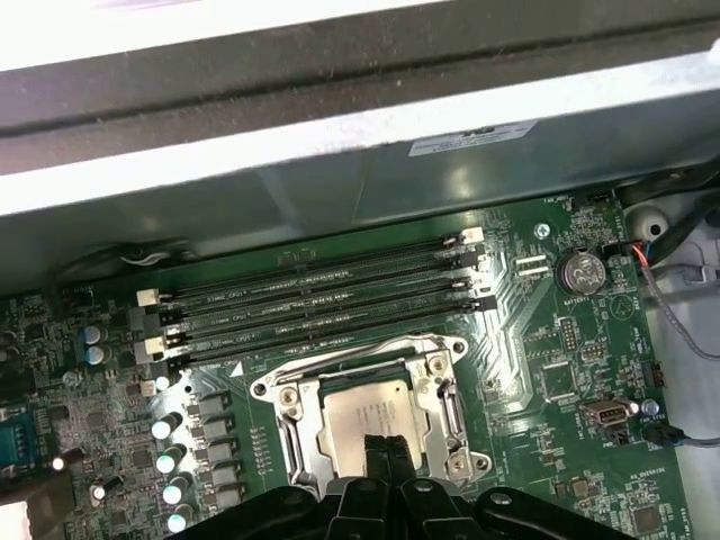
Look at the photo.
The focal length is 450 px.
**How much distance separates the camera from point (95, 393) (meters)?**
Its depth is about 0.199 meters.

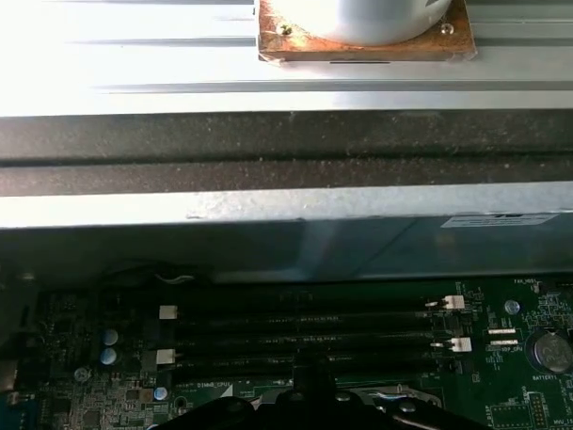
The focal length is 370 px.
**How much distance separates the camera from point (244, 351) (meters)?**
Its depth is about 0.189 meters.

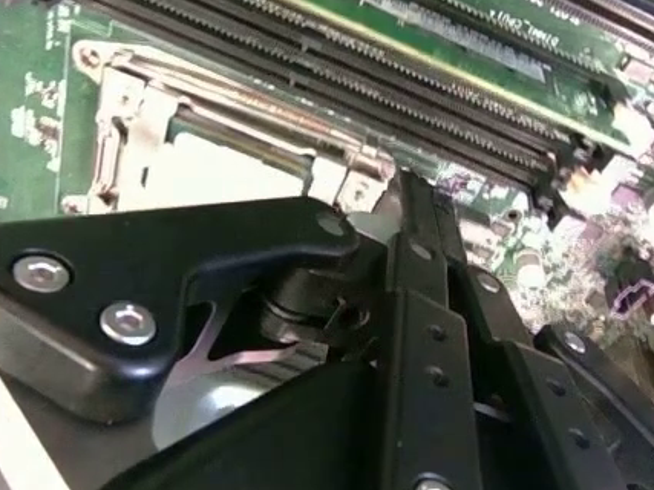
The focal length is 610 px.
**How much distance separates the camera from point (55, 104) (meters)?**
Its depth is about 0.179 meters.

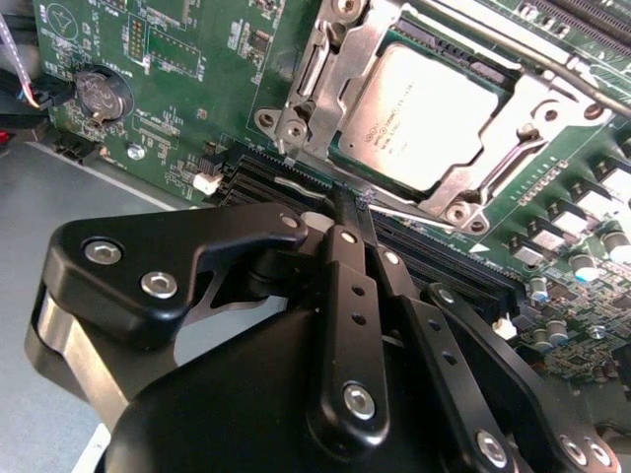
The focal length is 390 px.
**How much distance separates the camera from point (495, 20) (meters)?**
Its depth is about 0.109 meters.

